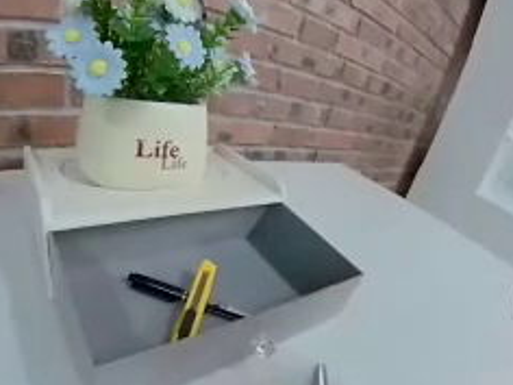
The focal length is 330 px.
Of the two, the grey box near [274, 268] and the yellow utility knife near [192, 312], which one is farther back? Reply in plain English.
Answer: For the grey box near [274, 268] versus the yellow utility knife near [192, 312], the deeper object is the grey box.
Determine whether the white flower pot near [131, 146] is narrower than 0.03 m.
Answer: No
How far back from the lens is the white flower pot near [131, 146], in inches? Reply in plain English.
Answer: The white flower pot near [131, 146] has a depth from the camera of 10.2 in.
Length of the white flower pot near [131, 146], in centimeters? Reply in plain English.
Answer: Taking its longest dimension, the white flower pot near [131, 146] measures about 11.7 cm.
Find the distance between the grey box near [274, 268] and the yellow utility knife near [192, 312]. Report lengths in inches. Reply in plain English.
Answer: Straight-line distance, the grey box near [274, 268] to the yellow utility knife near [192, 312]: 4.9 in.
